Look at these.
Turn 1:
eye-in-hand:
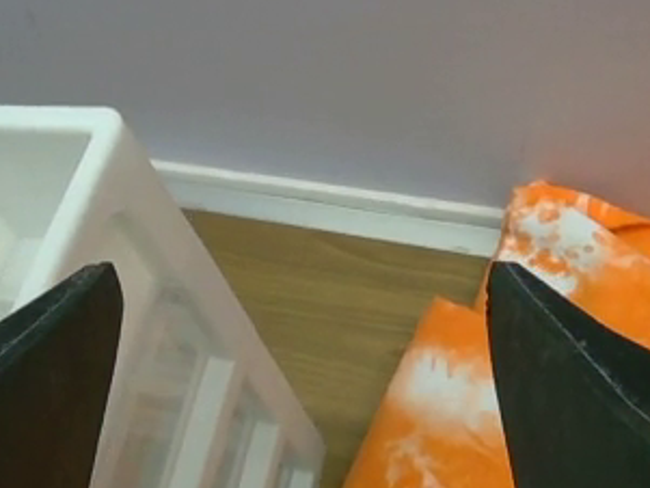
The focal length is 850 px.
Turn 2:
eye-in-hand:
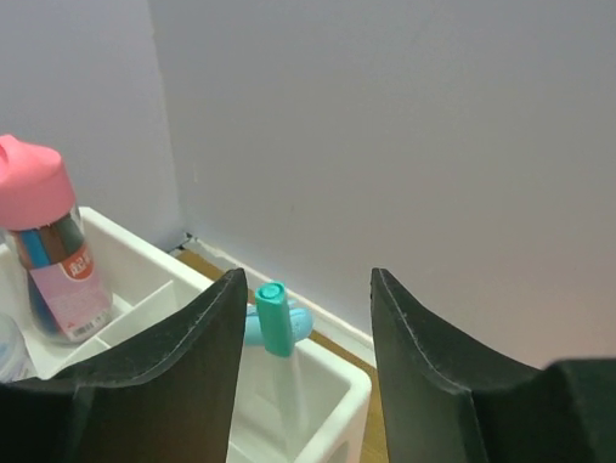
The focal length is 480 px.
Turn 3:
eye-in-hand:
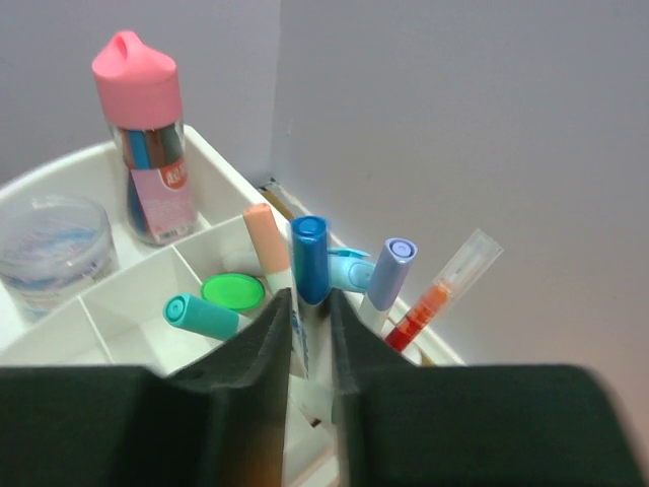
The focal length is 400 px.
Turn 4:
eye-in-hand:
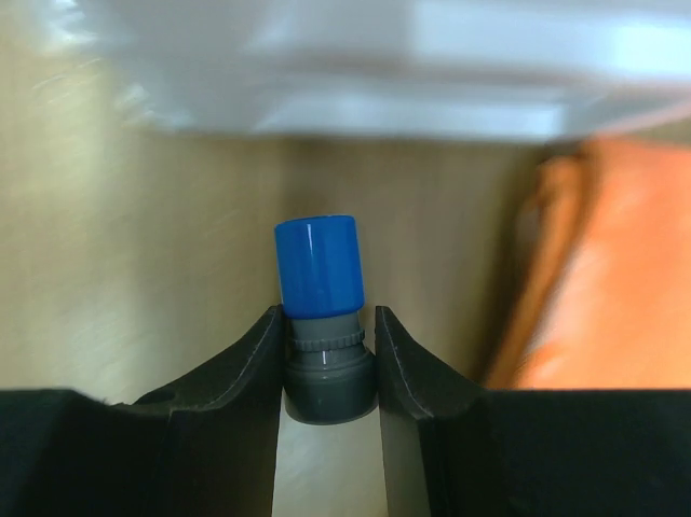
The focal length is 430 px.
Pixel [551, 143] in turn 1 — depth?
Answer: 45.1 centimeters.
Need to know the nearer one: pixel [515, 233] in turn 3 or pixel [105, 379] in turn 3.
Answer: Pixel [105, 379] in turn 3.
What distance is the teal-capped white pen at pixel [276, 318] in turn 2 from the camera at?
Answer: 20.4 centimeters.
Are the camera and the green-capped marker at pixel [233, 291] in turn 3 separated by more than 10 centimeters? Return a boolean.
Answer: True
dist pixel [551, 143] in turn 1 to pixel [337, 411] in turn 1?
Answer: 18.5 centimeters.
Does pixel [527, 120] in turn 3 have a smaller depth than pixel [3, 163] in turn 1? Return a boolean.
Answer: False
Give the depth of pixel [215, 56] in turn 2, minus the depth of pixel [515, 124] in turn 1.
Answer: 8.6 centimeters.
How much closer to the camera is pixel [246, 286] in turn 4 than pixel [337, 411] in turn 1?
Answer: 31.6 centimeters.
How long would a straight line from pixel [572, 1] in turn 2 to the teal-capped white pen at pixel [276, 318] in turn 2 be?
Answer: 28.0 centimeters.
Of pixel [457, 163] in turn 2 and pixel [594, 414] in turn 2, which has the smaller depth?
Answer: Pixel [594, 414] in turn 2.
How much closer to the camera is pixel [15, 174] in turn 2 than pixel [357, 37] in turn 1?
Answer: 19.6 centimeters.
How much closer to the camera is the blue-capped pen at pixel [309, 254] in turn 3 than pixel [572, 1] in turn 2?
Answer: 17.1 centimeters.
